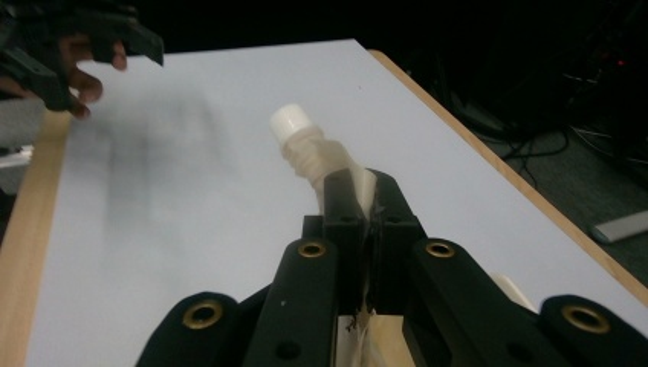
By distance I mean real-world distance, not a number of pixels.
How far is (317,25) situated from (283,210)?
3.453 feet

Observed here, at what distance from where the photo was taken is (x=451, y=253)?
0.230 ft

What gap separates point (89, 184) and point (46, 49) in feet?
0.449

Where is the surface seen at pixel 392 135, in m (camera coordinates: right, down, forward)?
(0.096, -0.067, 0.468)

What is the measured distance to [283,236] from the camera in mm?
333

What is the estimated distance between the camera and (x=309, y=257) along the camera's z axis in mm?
68

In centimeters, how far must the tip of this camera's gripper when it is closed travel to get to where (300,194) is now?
26.4

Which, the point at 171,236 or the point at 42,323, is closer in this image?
the point at 42,323

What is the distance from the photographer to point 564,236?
36.3 cm

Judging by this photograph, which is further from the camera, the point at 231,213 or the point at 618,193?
the point at 618,193

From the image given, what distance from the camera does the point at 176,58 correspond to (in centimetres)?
57.2

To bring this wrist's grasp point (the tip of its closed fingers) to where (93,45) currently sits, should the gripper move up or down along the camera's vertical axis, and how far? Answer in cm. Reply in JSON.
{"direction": "up", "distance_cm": 13.8}

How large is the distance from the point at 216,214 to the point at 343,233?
291 mm

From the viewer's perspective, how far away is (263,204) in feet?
1.180

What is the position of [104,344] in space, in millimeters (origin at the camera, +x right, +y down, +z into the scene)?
(-165, 122, 249)

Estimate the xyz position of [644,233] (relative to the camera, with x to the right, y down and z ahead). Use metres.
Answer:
(1.194, 0.186, 1.230)

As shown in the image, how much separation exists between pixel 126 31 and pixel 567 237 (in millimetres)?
496

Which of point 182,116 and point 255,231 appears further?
point 182,116

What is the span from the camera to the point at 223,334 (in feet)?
0.169

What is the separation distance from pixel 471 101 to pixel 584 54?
0.474 m

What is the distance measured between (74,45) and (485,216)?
18.24 inches

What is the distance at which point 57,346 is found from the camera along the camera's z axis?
24.5 cm

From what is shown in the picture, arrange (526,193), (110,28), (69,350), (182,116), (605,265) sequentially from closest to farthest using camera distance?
(69,350) < (110,28) < (605,265) < (526,193) < (182,116)

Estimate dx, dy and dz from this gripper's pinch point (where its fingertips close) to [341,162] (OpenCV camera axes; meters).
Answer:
(-0.002, -0.014, 0.007)

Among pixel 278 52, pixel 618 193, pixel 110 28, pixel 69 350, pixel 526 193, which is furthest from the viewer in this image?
pixel 618 193

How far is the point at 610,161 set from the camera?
4.992 ft

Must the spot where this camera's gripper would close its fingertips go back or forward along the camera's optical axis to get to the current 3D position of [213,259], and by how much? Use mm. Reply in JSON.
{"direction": "forward", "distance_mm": 196}
